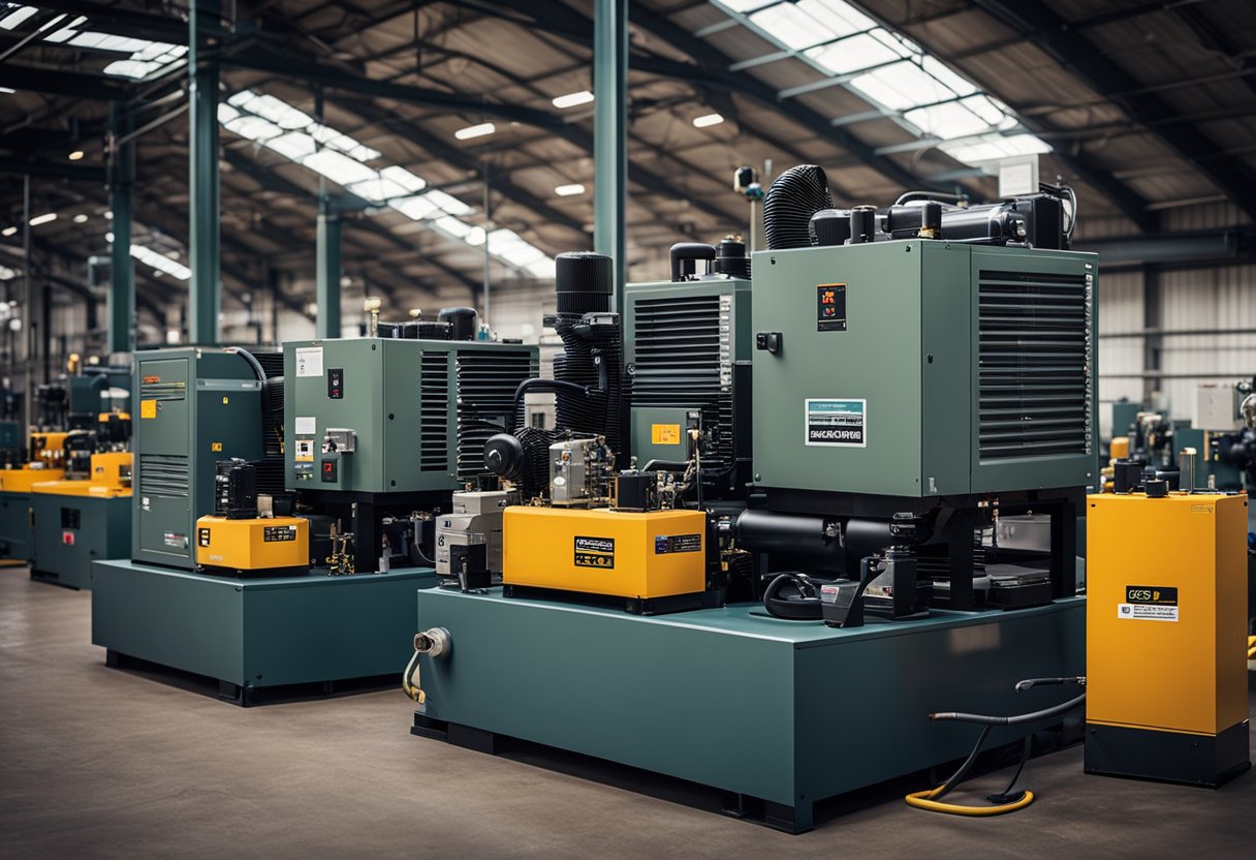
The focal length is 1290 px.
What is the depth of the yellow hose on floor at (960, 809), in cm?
381.1
